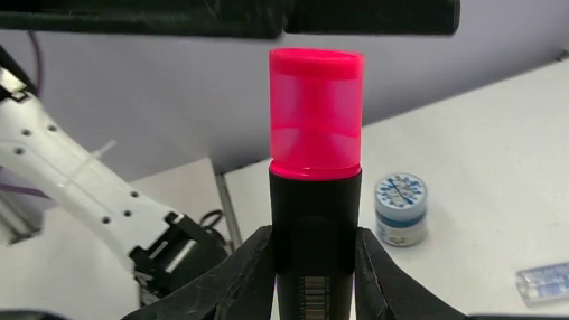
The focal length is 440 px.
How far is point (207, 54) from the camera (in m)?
0.628
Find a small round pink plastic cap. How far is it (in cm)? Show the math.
Position in the image: (317, 84)
Endpoints: (316, 49), (316, 179)
Apparent size = 179 - 49 = 130 px
Real size ~ 3.5 cm
Distance = focal length * real size / apparent size = 440 * 3.5 / 130 = 11.8 cm
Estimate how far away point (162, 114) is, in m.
0.661
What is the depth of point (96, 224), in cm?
40.6
